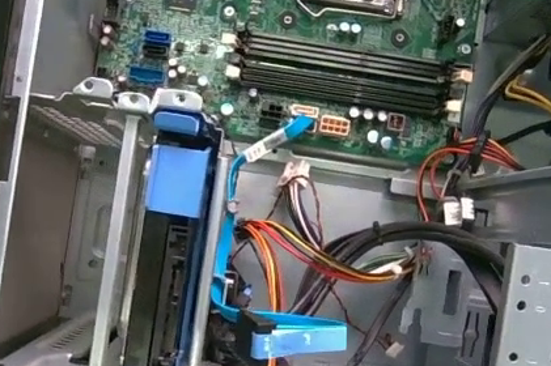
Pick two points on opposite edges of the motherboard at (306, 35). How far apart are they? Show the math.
True span ≈ 25.7 cm
Edges: (97, 35), (477, 35)
Span in the image = 477 − 97 = 380 px
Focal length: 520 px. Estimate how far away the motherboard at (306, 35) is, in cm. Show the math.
Depth = focal length × true span ÷ span in the image = 520 × 25.7 ÷ 380 = 35.2 cm
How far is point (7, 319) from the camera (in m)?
0.254
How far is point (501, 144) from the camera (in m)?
0.354
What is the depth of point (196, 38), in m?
0.349
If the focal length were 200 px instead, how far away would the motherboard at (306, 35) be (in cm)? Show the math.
Depth = focal length × true span ÷ span in the image = 200 × 25.7 ÷ 380 = 13.5 cm
